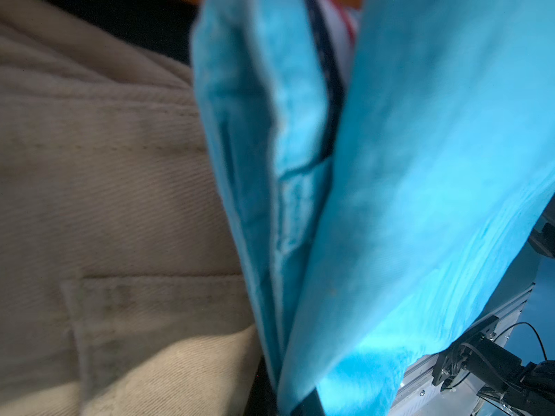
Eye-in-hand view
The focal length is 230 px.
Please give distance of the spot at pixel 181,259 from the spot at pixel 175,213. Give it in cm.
About 1.8cm apart.
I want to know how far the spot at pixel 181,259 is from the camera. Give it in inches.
I'd say 3.6in.
